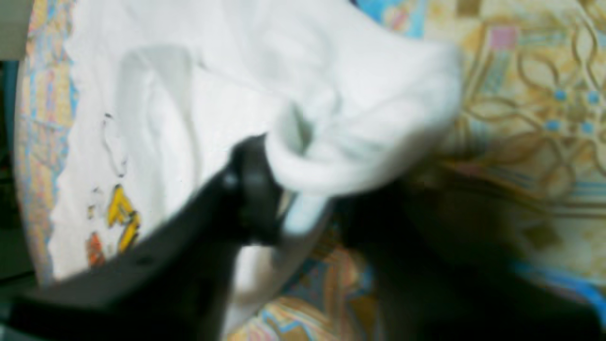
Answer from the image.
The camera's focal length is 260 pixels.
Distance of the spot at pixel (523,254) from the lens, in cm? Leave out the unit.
8.4
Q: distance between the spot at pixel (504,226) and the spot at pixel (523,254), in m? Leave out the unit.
0.010
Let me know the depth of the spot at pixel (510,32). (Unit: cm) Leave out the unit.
7.9
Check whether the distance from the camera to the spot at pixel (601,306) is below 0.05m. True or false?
False
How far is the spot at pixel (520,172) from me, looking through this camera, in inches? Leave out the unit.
3.2
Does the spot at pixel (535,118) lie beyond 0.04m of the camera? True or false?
True
